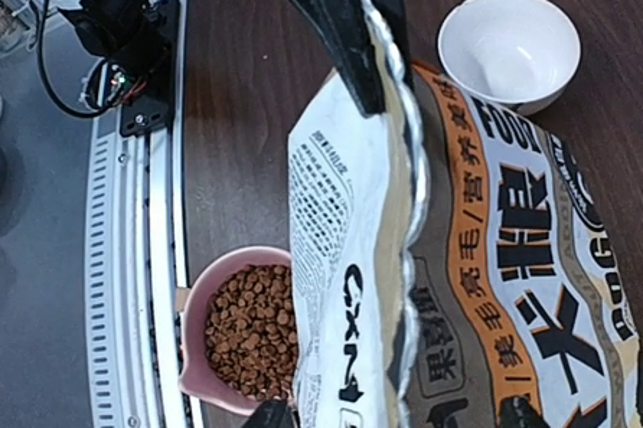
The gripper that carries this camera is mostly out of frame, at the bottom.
Still short of the pink bowl at pixel (199,382) after the jaws advance 0.2 m straight ahead? Reply YES or NO.
NO
My fingers vs the pink bowl at pixel (199,382): how far apart, left to right?
0.138 m to the left
